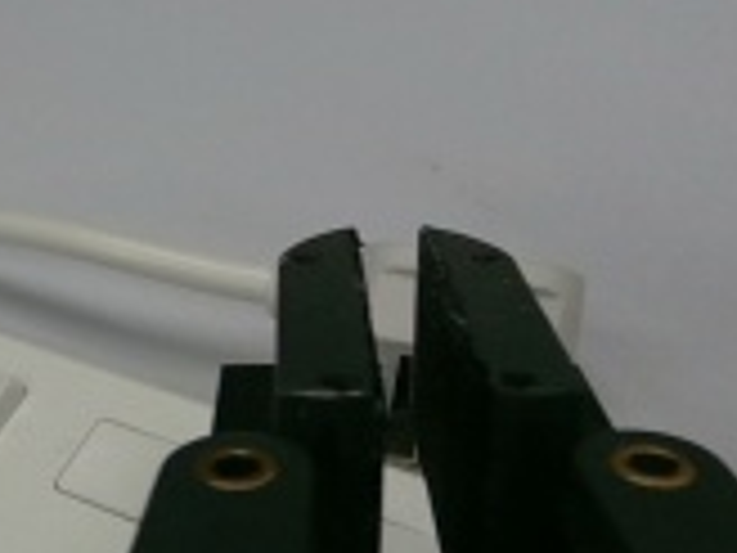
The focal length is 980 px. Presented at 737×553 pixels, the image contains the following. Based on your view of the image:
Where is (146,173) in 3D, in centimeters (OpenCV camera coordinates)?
(-5.3, -2.5, 23.0)

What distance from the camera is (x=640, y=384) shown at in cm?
18.0

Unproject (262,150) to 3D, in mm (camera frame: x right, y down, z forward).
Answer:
(-25, -30, 232)

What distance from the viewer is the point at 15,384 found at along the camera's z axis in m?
0.157

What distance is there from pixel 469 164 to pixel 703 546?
6.54 inches

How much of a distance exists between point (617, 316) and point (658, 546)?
13.2 centimetres

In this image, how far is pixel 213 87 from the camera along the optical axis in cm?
25.1

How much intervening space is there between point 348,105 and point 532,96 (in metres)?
0.045

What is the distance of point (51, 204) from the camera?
22.5cm

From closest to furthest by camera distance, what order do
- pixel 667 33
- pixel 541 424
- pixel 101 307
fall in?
1. pixel 541 424
2. pixel 101 307
3. pixel 667 33

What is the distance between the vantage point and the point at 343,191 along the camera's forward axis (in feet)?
0.724

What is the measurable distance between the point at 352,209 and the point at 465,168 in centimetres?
2.8

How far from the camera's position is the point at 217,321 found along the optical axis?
0.197 m

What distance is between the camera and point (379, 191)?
0.722ft

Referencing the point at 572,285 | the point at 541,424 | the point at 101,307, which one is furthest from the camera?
the point at 101,307

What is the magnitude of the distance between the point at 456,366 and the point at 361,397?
0.012 meters

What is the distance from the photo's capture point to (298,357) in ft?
0.264

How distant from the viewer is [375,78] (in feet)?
0.812

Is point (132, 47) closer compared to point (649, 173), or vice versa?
point (649, 173)

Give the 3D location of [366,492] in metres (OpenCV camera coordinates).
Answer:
(0.000, 0.017, 0.076)

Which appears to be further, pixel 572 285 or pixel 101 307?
pixel 101 307

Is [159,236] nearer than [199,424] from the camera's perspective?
No
